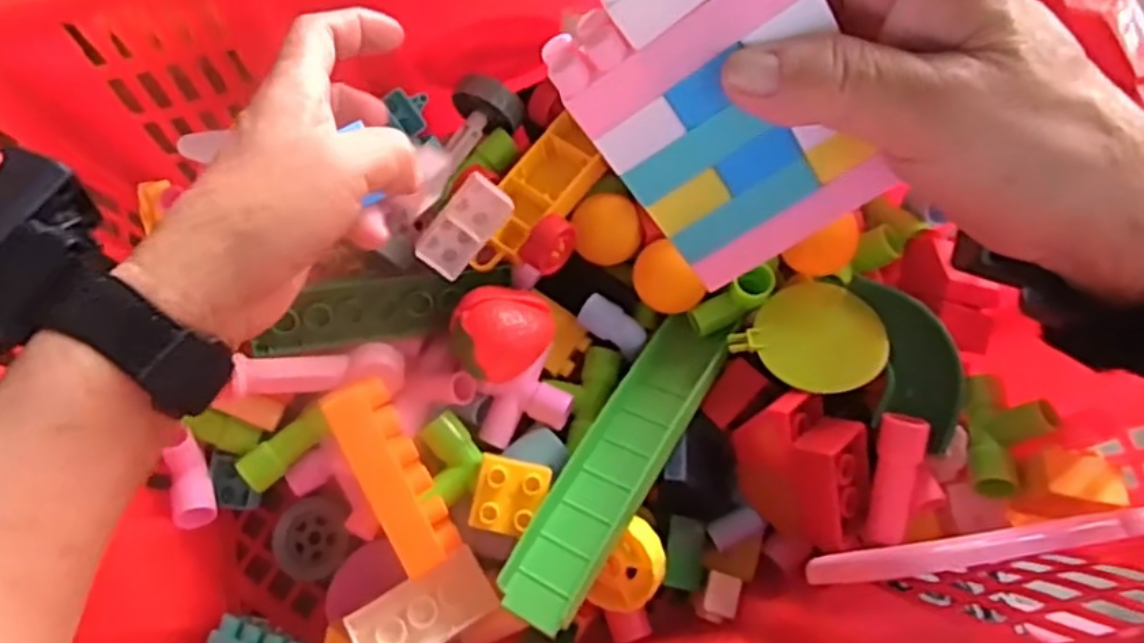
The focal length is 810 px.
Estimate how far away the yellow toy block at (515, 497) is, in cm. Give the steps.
Edges: (519, 460), (500, 536)
Real size ≈ 3.6 cm
Size in the image = √((519 - 500)² + (536 - 460)²) = 78 px
Distance from the camera = focal length × real size / size in the image = 810 × 3.6 / 78 = 37.4 cm
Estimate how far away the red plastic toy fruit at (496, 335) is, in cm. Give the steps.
Edges: (451, 330), (555, 330)
Real size ≈ 5.0 cm
Size in the image = 555 - 451 = 104 px
Distance from the camera = focal length × real size / size in the image = 810 × 5.0 / 104 = 38.9 cm
